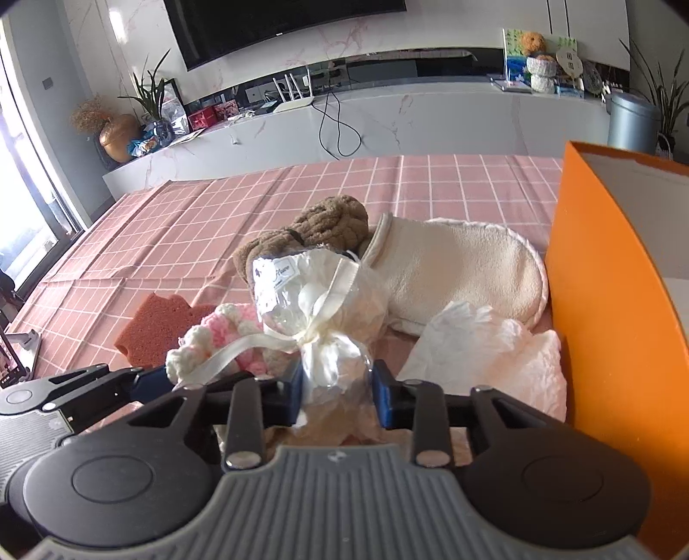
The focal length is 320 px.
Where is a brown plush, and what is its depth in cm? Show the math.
Location: (336, 224)
Opposite edges: (233, 260), (366, 215)
Apparent size = √((366 − 233)² + (260 − 215)²) = 140 px
Physical size ≈ 12.0 cm
Distance from the camera = focal length × physical size / apparent size = 320 × 12.0 / 140 = 27.4 cm
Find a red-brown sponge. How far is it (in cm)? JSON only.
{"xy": [161, 319], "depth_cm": 23.7}
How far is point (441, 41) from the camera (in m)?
1.112
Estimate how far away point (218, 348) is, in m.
0.173
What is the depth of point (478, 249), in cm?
25.3
